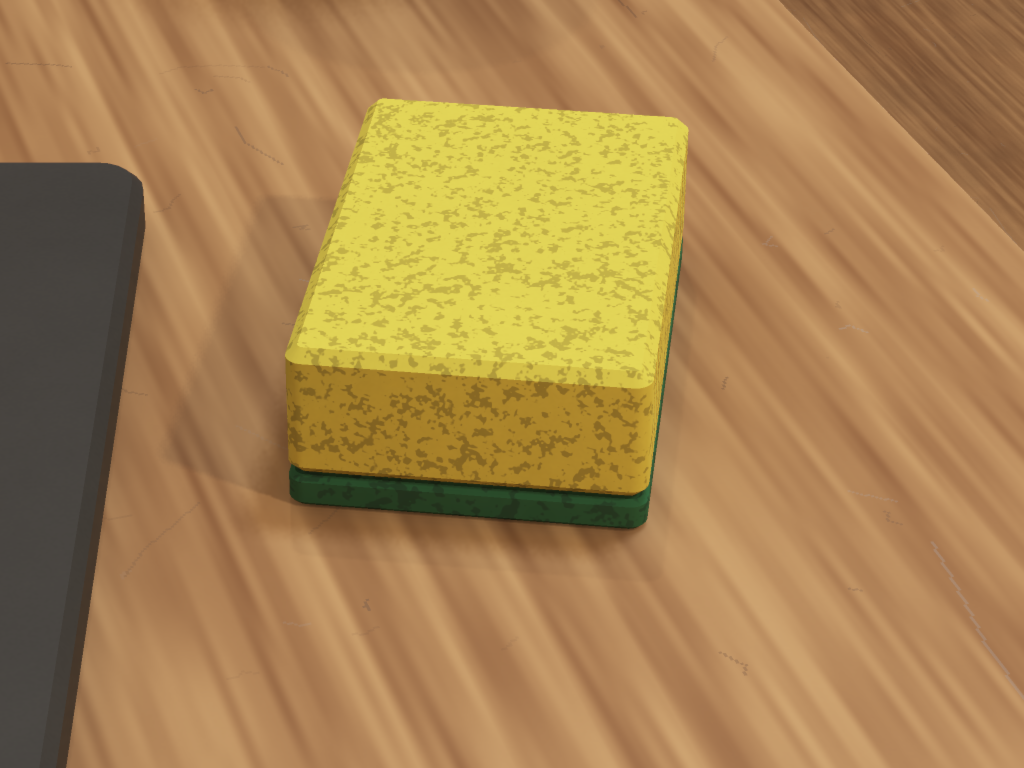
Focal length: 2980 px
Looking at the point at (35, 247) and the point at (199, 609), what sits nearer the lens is the point at (199, 609).
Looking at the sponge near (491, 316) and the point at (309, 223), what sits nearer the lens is the sponge near (491, 316).
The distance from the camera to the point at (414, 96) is 624 mm.
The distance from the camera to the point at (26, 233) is 549 mm.
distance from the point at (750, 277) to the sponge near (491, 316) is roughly 87 mm
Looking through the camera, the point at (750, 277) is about 563 mm away.
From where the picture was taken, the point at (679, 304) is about 554 mm away.
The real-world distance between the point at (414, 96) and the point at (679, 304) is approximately 98 mm.
